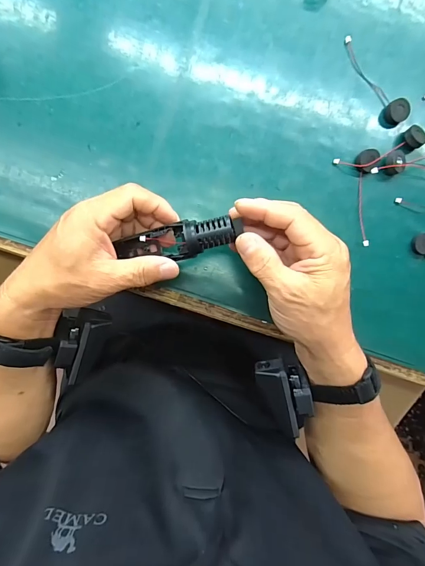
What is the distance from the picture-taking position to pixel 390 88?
12.51 inches

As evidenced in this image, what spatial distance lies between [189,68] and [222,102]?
0.045 meters

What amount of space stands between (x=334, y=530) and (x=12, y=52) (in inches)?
20.06

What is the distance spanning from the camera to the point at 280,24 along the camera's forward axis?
12.29 inches

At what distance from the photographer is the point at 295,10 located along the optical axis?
312mm

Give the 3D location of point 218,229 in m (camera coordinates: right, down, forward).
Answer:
(0.005, -0.042, 0.260)

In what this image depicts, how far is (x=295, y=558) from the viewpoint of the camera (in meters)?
0.217

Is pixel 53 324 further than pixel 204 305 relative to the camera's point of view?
No

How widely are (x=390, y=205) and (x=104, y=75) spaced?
12.04 inches

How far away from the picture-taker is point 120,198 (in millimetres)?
253

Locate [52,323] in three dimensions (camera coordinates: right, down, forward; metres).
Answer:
(-0.140, 0.036, 0.287)

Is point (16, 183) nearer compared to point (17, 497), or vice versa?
point (17, 497)

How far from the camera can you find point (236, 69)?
31.5cm

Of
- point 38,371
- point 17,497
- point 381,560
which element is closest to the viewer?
point 17,497

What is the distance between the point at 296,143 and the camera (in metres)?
0.320

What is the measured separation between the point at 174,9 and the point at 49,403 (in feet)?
1.326

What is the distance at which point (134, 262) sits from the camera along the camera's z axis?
0.264 meters

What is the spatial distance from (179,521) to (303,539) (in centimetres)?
9.6

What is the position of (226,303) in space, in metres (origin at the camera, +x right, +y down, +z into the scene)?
(0.015, 0.020, 0.329)

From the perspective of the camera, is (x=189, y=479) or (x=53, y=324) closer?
(x=189, y=479)

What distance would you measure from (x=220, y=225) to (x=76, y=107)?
19.5 centimetres

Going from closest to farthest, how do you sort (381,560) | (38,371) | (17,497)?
(17,497) < (381,560) < (38,371)

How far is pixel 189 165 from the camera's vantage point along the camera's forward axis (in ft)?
1.057
